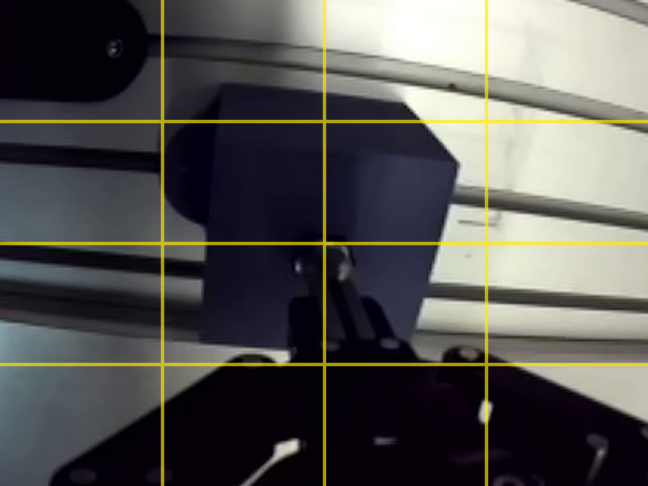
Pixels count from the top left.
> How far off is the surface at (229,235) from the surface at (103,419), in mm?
170mm
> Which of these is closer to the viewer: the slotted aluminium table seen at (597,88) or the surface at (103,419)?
The slotted aluminium table seen at (597,88)
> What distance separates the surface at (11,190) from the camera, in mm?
236mm
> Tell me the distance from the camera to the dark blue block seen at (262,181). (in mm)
173mm
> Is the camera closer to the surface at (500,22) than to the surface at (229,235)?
No
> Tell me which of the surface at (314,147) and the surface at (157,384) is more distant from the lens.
The surface at (157,384)
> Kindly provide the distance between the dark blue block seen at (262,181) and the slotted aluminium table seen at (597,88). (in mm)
167mm
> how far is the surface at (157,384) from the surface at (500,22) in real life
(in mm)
229mm
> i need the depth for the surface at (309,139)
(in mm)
177mm
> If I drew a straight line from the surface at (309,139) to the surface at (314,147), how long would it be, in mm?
6mm
